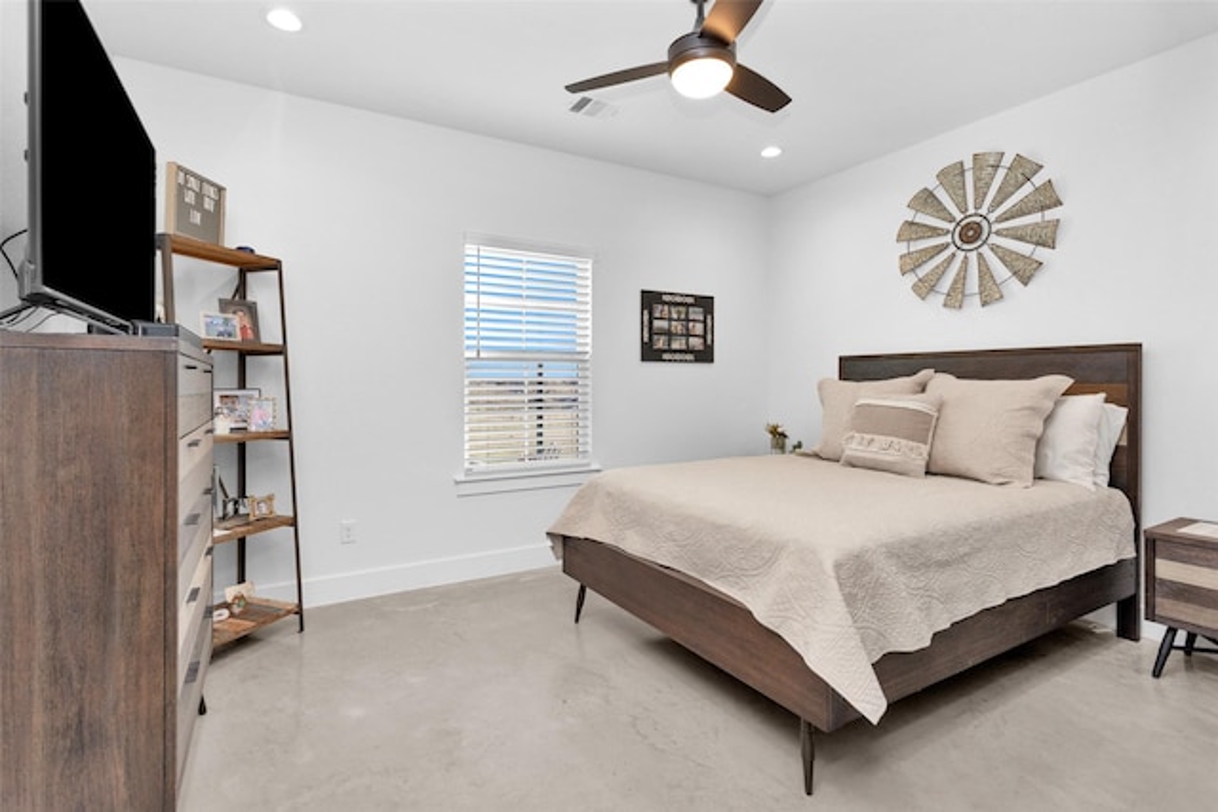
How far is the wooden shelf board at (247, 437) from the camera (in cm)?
277.9
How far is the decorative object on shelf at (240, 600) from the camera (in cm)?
283.8
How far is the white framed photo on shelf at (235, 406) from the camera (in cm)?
284.0
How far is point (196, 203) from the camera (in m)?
2.654
